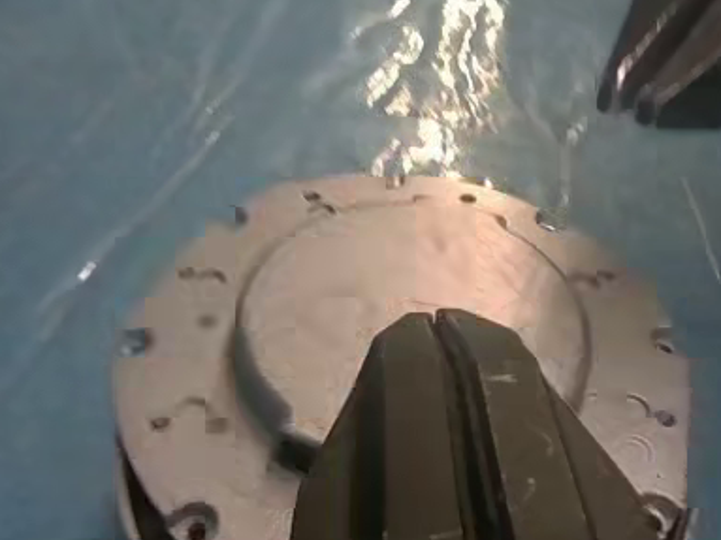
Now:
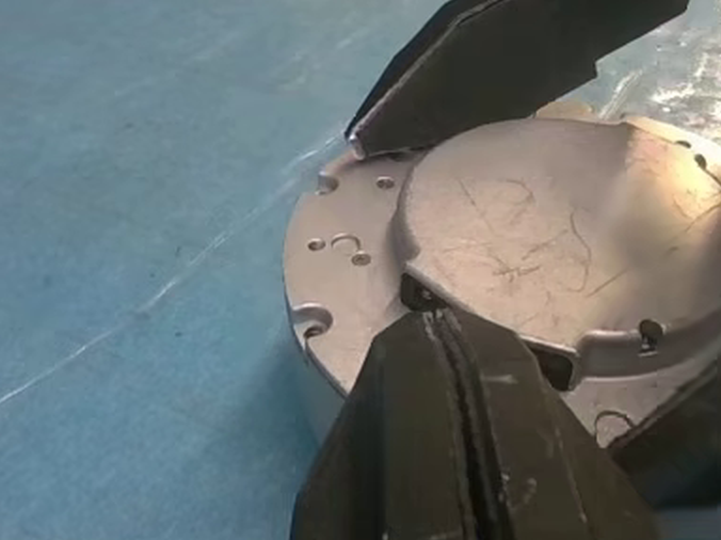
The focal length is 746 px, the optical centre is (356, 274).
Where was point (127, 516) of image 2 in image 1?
out of view
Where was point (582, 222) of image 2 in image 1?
hidden
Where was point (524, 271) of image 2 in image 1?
hidden
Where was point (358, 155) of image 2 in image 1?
moved
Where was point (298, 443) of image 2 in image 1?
out of view
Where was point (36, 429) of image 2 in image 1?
out of view
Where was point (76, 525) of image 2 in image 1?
out of view
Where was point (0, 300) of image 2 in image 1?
out of view
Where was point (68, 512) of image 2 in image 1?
out of view
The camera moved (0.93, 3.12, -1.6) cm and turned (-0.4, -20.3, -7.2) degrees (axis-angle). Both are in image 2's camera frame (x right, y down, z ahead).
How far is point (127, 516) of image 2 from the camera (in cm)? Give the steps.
Same point in image 1: out of view, so can't triangulate
Depth by eye: about 13.1 cm
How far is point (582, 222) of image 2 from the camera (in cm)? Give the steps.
Same point in image 1: hidden, so can't triangulate
Depth by eye: about 11.8 cm
